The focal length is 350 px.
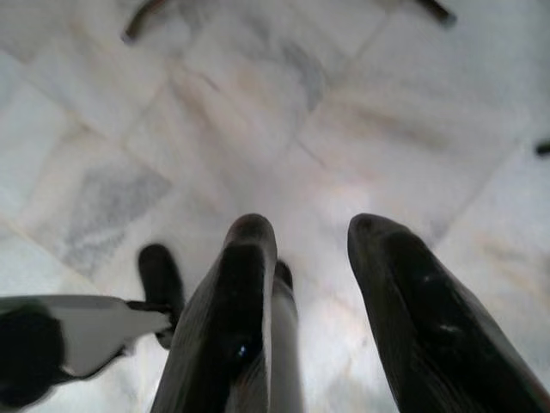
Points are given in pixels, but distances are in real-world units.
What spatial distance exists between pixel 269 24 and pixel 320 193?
14.11 inches

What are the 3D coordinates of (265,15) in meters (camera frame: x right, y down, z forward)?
(-0.020, -0.382, 0.703)

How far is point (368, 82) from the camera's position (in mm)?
671

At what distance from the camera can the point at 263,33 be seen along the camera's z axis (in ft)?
2.294

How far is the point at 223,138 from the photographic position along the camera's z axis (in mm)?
681

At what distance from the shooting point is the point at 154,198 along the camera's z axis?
679mm

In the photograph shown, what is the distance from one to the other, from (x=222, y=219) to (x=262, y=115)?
0.711 feet

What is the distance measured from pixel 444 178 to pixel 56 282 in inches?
30.40

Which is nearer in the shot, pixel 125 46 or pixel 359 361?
pixel 359 361

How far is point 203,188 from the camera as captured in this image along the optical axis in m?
0.673

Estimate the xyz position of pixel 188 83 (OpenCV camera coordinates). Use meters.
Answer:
(-0.176, -0.242, 0.700)

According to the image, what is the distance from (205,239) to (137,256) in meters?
0.139

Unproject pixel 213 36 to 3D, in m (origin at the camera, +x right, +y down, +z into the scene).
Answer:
(-0.127, -0.340, 0.707)

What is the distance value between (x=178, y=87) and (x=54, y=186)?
0.320 metres

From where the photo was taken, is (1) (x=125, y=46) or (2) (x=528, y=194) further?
(1) (x=125, y=46)

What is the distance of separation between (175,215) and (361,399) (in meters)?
0.478

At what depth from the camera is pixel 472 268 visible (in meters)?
0.628

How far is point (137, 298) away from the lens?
66.0 cm

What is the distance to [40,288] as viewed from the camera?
2.229 feet

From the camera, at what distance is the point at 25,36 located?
0.788 metres
